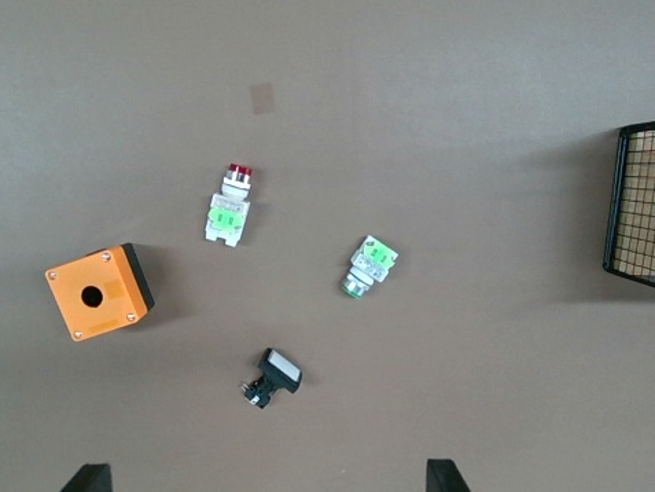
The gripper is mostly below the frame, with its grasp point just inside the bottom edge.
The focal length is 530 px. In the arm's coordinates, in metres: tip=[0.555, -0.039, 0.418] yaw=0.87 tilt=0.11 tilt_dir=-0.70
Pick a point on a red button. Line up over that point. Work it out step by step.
Red button: at (228, 206)
Going straight down, the gripper lands at: (296, 253)
Error right in the image ≈ -0.068 m
Error up in the image ≈ 0.053 m
Image right, in the arm's axes = (cos(yaw), sin(yaw)) = (cos(0.87), sin(0.87)) = (0.645, 0.764)
Image up, in the arm's axes = (-sin(yaw), cos(yaw)) = (-0.764, 0.645)
Move = error right · image right + error up · image up = -0.068 · (0.645, 0.764) + 0.053 · (-0.764, 0.645) = (-0.084, -0.018) m
Goal = tip + move = (0.555, -0.039) + (-0.084, -0.018) = (0.471, -0.057) m
Distance to move = √((-0.084)² + (-0.018)²) = 0.086 m
Lined up already (within 0.02 m)? 0.086 ≥ 0.02, so no
